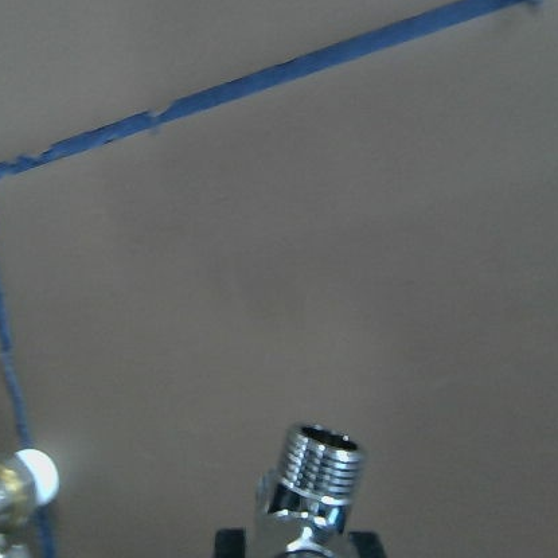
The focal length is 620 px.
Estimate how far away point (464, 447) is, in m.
0.274
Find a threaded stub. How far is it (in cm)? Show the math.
Position in the image: (320, 463)
Edge pixels: (282, 451), (359, 475)
Size in the image = √((359 - 282)² + (475 - 451)²) = 81 px
True size ≈ 1.8 cm
Depth = focal length × true size / size in the image = 620 × 1.8 / 81 = 13.8 cm
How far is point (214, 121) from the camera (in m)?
0.316
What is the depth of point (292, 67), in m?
0.302
